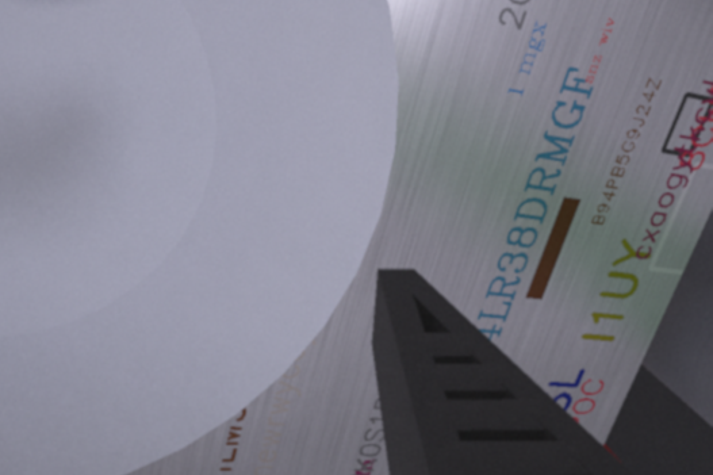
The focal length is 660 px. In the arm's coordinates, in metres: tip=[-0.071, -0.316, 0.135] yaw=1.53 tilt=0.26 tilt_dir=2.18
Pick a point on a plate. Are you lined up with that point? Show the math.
Plate: pixel (103, 141)
Going straight down, the gripper lands at: (134, 90)
Offset right in the image ≈ -0.010 m
Offset up in the image ≈ -0.015 m
Image right, in the arm's axes = (cos(yaw), sin(yaw)) = (cos(1.53), sin(1.53)) = (0.041, 0.999)
Image up, in the arm's axes = (-sin(yaw), cos(yaw)) = (-0.999, 0.041)
Move = offset right * image right + offset up * image up = -0.010 * (0.041, 0.999) + (-0.015) * (-0.999, 0.041) = (0.015, -0.011) m
Target = tip + move = (-0.071, -0.316) + (0.015, -0.011) = (-0.056, -0.327) m
Distance to move = sqrt(0.015^2 + (-0.011)^2) = 0.019 m
Lined up (within 0.02 m)? 0.019 < 0.02, so yes
